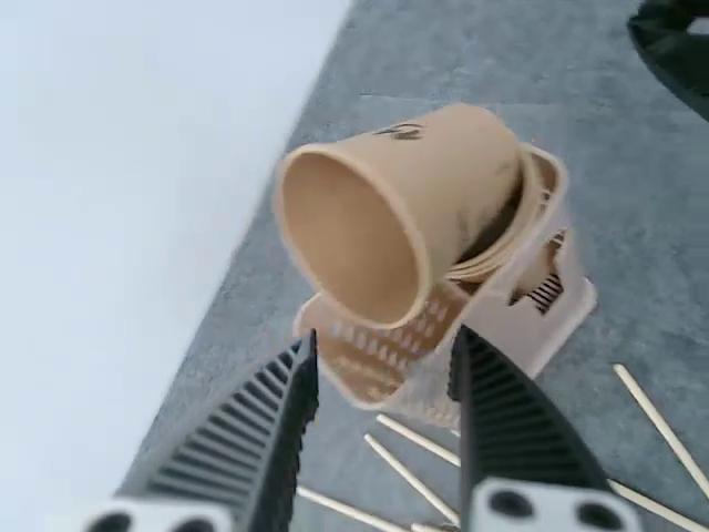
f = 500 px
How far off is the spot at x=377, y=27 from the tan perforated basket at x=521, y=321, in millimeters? 476mm
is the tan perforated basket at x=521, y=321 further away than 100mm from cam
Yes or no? yes
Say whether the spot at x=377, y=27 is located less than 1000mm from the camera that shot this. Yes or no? yes
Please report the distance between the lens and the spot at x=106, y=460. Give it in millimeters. 500mm
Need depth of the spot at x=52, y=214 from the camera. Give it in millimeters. 416mm
